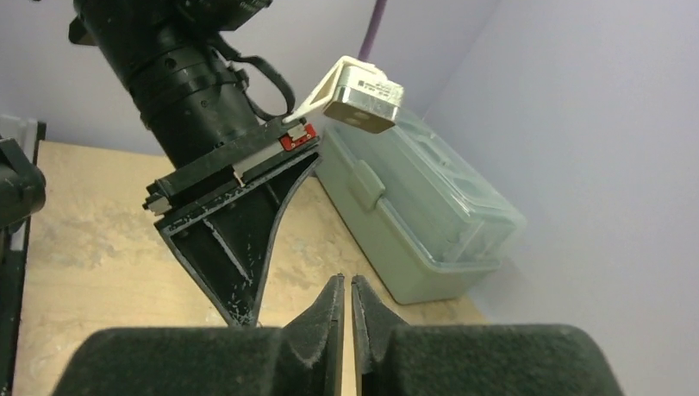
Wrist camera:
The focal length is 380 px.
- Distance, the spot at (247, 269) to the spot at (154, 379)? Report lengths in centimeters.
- It comes to 19.7 cm.
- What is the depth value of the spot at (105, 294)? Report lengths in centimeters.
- The spot at (105, 294) sits about 41.6 cm away.
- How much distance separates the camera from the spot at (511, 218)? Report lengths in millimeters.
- Estimated at 624 mm.
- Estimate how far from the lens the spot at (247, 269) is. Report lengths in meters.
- Depth: 0.221 m.
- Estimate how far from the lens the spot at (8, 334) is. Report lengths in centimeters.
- About 34.2 cm from the camera.
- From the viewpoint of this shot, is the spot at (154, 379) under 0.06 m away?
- yes
